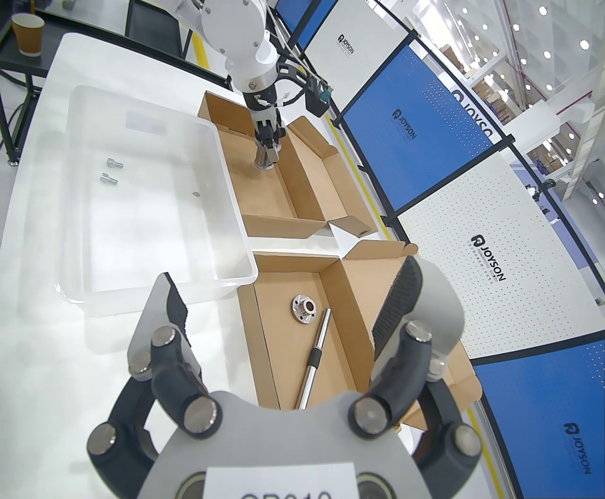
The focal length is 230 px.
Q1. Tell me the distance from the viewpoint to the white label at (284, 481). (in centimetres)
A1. 4.6 cm

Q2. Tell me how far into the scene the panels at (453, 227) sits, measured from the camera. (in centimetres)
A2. 188.6 cm

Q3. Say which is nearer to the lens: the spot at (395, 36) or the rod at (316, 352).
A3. the rod at (316, 352)

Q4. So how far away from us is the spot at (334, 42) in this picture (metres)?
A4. 2.421 m

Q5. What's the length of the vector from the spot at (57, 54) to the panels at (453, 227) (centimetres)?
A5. 235.2 cm

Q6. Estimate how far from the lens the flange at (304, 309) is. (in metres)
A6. 0.411 m

